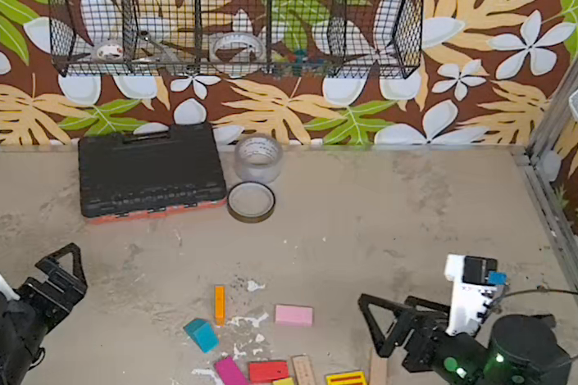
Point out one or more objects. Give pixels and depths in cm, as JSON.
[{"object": "pink rectangular block", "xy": [287, 315], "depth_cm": 97.5}, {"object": "white tape roll in basket", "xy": [239, 49], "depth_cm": 109.8}, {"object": "black red tool case", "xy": [135, 175], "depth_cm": 114.4}, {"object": "clear tape roll", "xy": [258, 156], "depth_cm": 121.4}, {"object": "orange rectangular block", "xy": [220, 294], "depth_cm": 98.8}, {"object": "brown tape roll", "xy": [252, 201], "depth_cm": 114.5}]
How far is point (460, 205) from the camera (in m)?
1.145
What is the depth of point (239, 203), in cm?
114.0
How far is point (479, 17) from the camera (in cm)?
103.2
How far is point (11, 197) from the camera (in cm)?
116.8
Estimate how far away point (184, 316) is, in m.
0.993
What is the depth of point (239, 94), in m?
1.158
